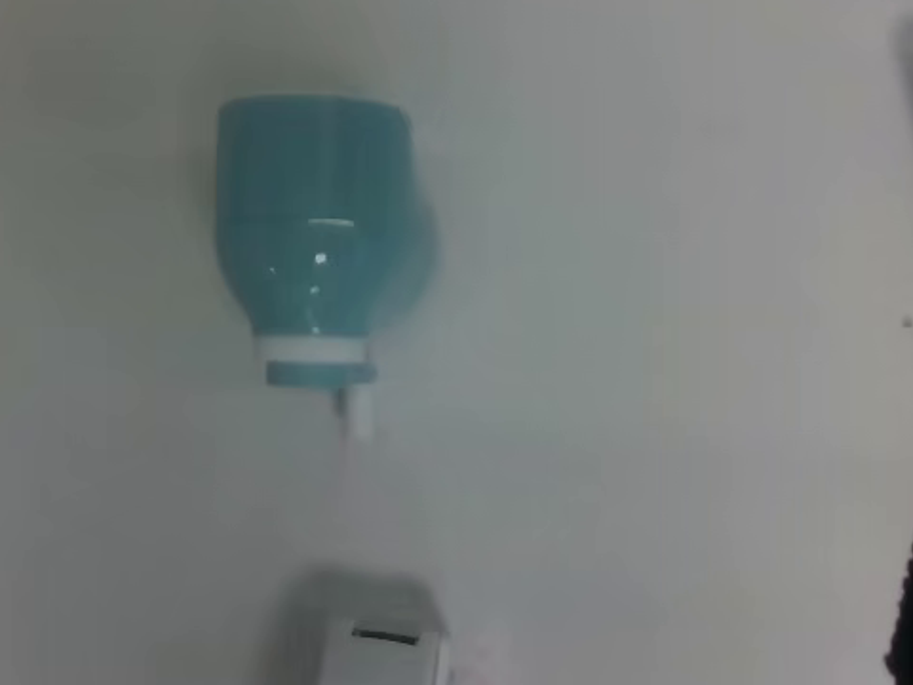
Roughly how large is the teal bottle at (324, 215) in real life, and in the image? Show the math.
True size ≈ 8.8 cm
Edges: (324, 96), (324, 389)
Size in pixels = 389 − 96 = 293 px
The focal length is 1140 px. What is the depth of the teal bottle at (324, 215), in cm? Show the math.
Distance from the camera = focal length × true size ÷ size in pixels = 1140 × 8.8 ÷ 293 = 34.2 cm
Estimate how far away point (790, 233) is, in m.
0.395
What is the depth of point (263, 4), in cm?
43.3
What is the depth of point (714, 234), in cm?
39.9
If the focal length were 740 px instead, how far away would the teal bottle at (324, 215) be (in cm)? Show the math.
Distance from the camera = focal length × true size ÷ size in pixels = 740 × 8.8 ÷ 293 = 22.2 cm
